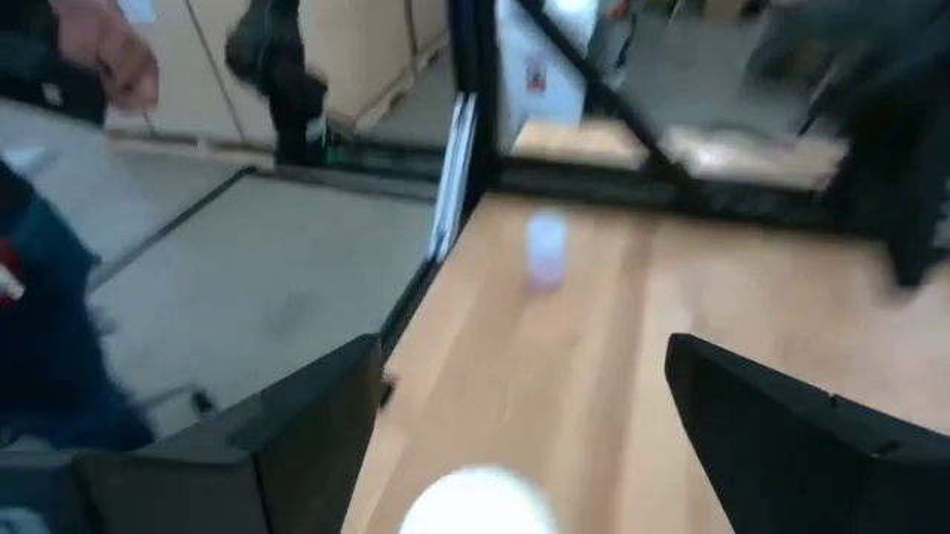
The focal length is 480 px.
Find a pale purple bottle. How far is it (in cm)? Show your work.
Pixel: (548, 248)
Opposite edges: (544, 290), (548, 213)
Span in the image = √((548 − 544)² + (290 − 213)²) = 77 px
True span ≈ 6.9 cm
Depth = focal length × true span ÷ span in the image = 480 × 6.9 ÷ 77 = 43.0 cm
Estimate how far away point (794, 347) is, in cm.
35.8
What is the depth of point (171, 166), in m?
2.38
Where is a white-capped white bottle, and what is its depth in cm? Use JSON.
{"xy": [475, 509], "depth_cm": 16.4}
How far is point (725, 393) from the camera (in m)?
0.08
